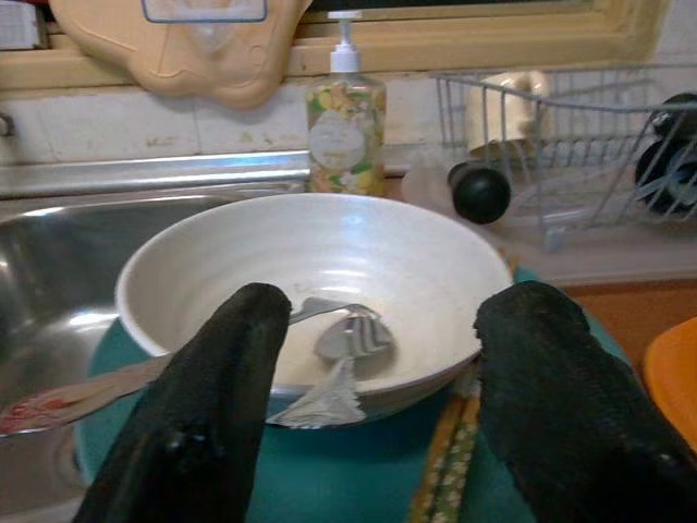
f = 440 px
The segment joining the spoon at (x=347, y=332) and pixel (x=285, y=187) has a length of 31.6 centimetres.
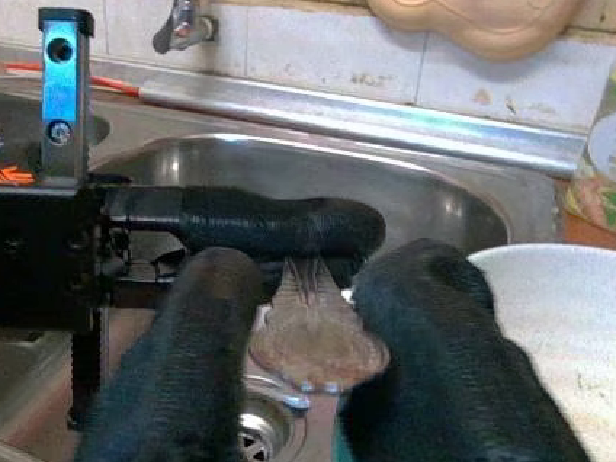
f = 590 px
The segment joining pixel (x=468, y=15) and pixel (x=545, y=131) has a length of 12.7 centimetres.
